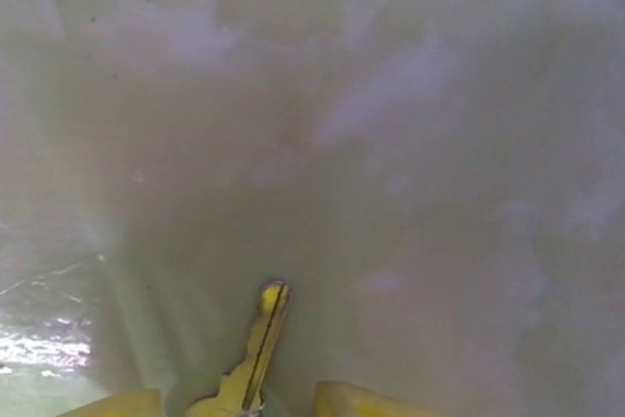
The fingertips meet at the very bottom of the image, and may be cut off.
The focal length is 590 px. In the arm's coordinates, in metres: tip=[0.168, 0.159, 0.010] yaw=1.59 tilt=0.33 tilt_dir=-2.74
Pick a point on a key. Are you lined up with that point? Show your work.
Key: at (231, 413)
Where the gripper would land: (239, 411)
Offset right in the picture ≈ -0.001 m
Offset up in the picture ≈ 0.000 m
Picture right, in the arm's axes = (cos(yaw), sin(yaw)) = (cos(1.59), sin(1.59)) = (-0.019, 1.000)
Picture up, in the arm's axes = (-sin(yaw), cos(yaw)) = (-1.000, -0.019)
Move = offset right × picture right + offset up × picture up = -0.001 × (-0.019, 1.000) + 0.000 × (-1.000, -0.019) = (0.000, -0.001) m
Target = tip + move = (0.168, 0.159) + (0.000, -0.001) = (0.168, 0.158) m
Length of the move = √(0.000² + (-0.001)²) = 0.001 m
Lined up (within 0.02 m)? 0.001 < 0.02, so yes
